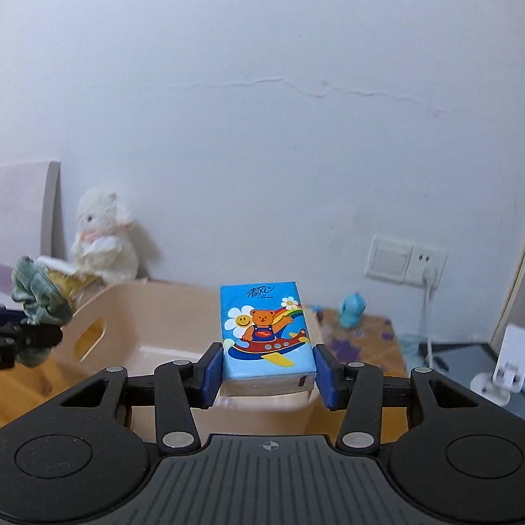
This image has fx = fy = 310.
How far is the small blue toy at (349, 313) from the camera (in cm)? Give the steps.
Actual span ≈ 7.7 cm
Edges: (344, 328), (358, 293)
Span in pixels = sqrt((358 - 344)^2 + (328 - 293)^2) = 38 px
Distance = focal length * actual span / span in pixels = 310 * 7.7 / 38 = 62.8 cm
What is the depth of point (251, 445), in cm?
5.6
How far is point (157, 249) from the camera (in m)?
0.684
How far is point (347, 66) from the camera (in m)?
0.472
